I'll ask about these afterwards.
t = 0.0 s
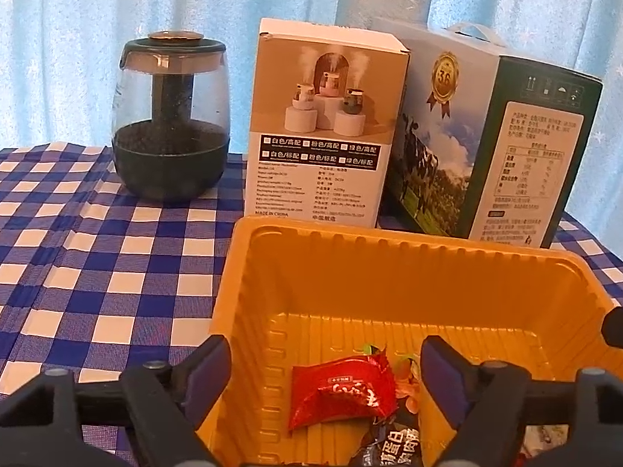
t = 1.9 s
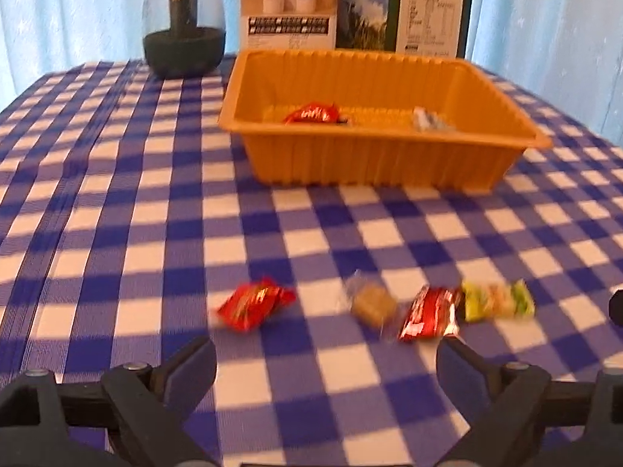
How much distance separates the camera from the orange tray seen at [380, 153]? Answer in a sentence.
That's 13.6 in.
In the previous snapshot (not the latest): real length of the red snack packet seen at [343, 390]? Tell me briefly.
About 2.4 in.
